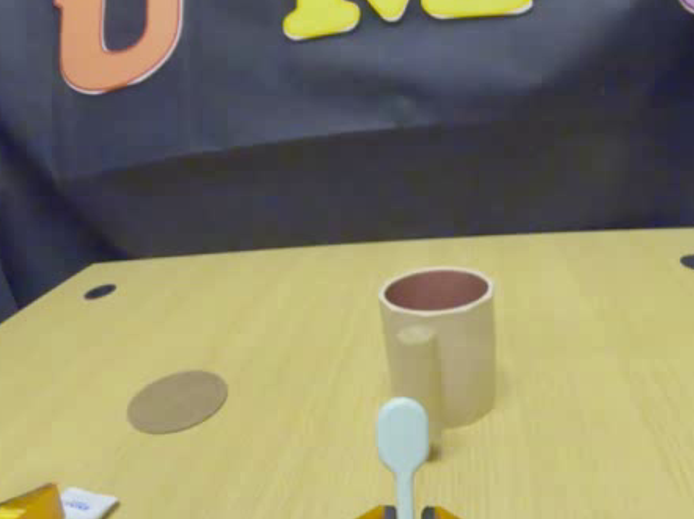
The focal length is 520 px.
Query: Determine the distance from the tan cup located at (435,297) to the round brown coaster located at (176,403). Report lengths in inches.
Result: 9.7
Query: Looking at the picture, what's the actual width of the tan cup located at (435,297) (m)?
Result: 0.072
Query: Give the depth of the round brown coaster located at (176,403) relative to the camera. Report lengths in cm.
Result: 42.1
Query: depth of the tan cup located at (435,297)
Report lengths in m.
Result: 0.380
